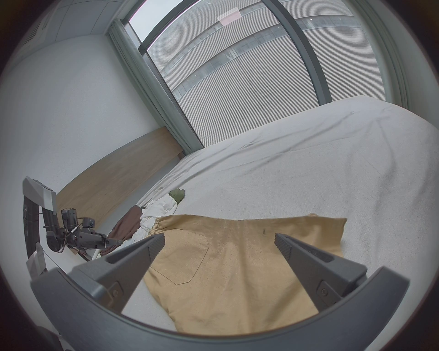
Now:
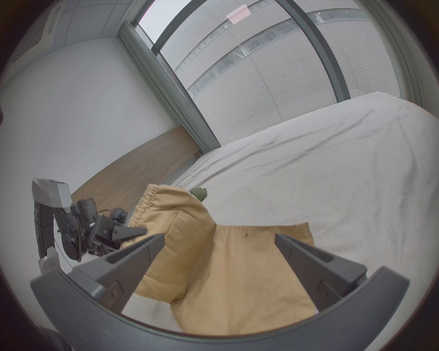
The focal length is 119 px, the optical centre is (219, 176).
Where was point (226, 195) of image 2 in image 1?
[202, 196]
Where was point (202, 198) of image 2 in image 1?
[180, 199]
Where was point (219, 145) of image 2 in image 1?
[202, 146]
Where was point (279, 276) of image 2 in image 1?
[242, 276]
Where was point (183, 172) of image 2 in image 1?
[166, 173]
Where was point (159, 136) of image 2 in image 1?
[142, 137]
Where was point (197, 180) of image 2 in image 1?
[178, 181]
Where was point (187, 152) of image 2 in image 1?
[170, 153]
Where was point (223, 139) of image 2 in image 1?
[206, 141]
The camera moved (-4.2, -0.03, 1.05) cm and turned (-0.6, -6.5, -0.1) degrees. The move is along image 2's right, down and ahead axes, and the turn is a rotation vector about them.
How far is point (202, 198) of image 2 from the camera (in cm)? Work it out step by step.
Match in image 1: (180, 199)
Lens distortion: small
Corrected for the turn = (180, 199) rotated by (0.6, 6.5, 0.1) degrees = (194, 197)
Parallax in x = 194 - 202 = -8 px, too small to triangulate
Depth: about 52.2 cm
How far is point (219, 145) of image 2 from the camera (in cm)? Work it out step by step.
Match in image 1: (202, 146)
Lens distortion: small
Corrected for the turn = (202, 146) rotated by (0.6, 6.5, 0.1) degrees = (216, 145)
Parallax in x = 216 - 219 = -3 px, too small to triangulate
Depth: about 138.1 cm
